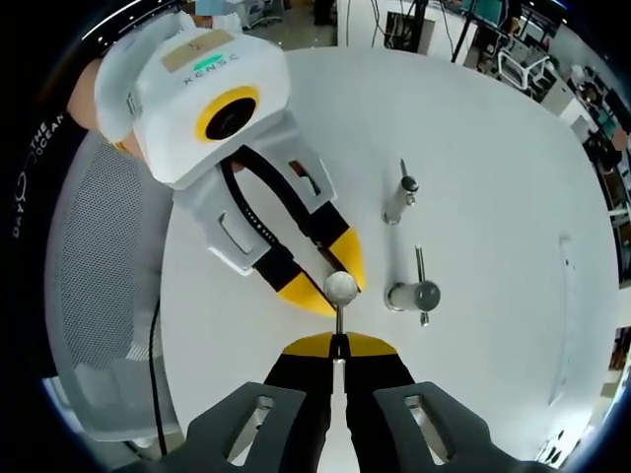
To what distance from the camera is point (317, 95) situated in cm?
25.0

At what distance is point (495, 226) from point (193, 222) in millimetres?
349

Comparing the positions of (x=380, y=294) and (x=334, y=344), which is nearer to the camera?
(x=334, y=344)

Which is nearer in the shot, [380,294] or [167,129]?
[167,129]

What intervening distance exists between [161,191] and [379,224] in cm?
29.4

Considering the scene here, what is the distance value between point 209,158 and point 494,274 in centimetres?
26.3

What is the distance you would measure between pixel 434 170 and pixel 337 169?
11.1 cm

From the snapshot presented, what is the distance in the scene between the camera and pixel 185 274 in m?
0.188

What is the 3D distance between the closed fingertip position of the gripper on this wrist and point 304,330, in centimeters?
5.4

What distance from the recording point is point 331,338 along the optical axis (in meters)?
0.098

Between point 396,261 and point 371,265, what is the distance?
0.080ft

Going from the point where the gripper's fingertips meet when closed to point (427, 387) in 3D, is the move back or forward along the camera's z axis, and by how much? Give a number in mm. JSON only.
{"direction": "back", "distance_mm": 74}

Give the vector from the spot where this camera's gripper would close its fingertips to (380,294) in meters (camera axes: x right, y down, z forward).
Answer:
(0.041, -0.014, 0.050)

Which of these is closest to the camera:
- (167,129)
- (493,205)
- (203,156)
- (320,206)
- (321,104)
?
(167,129)

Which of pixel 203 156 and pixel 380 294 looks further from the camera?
pixel 380 294

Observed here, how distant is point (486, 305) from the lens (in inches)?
6.47

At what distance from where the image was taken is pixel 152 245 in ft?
0.752

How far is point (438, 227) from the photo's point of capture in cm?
19.0

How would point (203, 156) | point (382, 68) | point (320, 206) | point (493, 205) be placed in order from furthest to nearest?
point (382, 68), point (493, 205), point (320, 206), point (203, 156)

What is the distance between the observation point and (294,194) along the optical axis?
0.119 metres

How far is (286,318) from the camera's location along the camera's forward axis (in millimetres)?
174

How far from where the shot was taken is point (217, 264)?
0.190 m

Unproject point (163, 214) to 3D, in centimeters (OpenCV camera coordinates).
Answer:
(-23.9, -3.7, 23.2)

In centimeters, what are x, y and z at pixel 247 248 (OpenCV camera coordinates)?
(-4.5, 0.5, 11.1)

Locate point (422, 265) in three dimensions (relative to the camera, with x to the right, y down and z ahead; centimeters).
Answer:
(5.9, 1.6, 12.2)

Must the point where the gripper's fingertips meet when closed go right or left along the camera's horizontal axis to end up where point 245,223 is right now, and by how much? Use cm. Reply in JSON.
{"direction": "left", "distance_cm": 5.0}

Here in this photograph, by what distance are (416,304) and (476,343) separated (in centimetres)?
12.8
